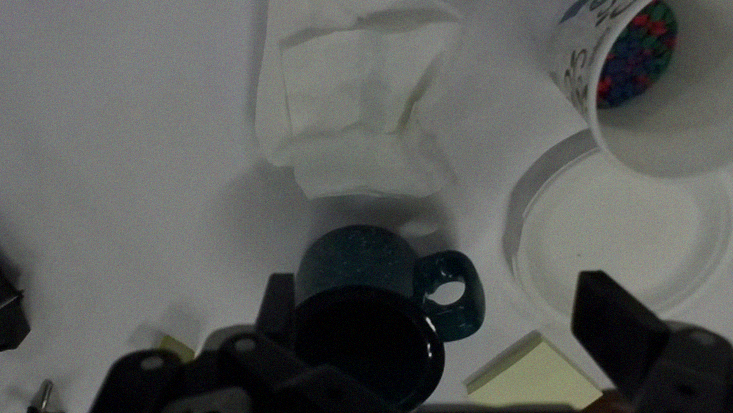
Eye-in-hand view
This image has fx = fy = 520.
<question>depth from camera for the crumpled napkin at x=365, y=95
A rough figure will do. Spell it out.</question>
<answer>Thirty-three centimetres</answer>
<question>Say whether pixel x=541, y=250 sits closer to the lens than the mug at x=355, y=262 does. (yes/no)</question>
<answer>No</answer>
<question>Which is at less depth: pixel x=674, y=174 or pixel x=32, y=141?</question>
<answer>Pixel x=674, y=174</answer>
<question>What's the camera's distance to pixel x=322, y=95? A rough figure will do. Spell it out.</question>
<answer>Thirty-three centimetres</answer>
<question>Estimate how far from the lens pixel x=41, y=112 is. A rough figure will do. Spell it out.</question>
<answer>Thirty-four centimetres</answer>
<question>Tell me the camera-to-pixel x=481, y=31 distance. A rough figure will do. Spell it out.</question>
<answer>Thirty-two centimetres</answer>
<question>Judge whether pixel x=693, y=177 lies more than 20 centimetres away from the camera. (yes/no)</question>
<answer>Yes</answer>
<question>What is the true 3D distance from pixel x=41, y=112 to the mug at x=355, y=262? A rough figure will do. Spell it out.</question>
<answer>Twenty-three centimetres</answer>
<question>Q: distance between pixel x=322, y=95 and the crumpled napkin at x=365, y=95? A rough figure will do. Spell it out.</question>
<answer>Three centimetres</answer>
